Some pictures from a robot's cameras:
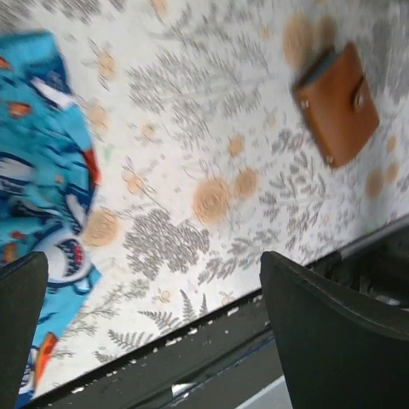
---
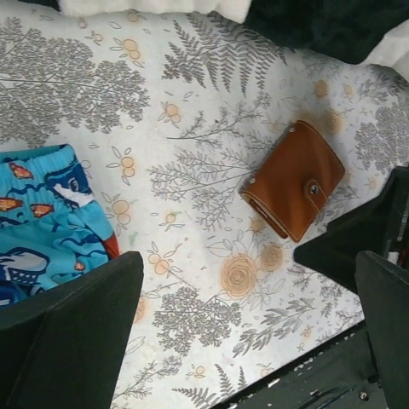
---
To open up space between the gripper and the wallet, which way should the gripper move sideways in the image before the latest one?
Left.
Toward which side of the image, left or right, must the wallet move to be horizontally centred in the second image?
Left.
